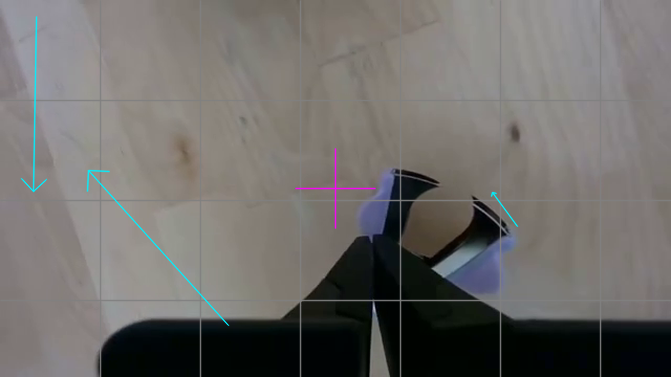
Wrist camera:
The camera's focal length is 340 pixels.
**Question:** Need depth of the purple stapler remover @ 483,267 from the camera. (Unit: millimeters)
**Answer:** 123 mm.

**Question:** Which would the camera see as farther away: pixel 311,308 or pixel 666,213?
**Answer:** Pixel 666,213.

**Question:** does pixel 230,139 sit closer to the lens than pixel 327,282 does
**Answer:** No.

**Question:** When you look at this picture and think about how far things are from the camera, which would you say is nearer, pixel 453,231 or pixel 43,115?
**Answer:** Pixel 453,231.

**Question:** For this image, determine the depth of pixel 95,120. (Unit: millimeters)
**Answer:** 157 mm.

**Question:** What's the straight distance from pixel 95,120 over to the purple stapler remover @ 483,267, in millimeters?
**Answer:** 180 mm.

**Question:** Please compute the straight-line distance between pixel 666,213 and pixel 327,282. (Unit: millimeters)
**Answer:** 115 mm.

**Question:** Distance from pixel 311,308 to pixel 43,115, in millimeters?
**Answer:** 182 mm.

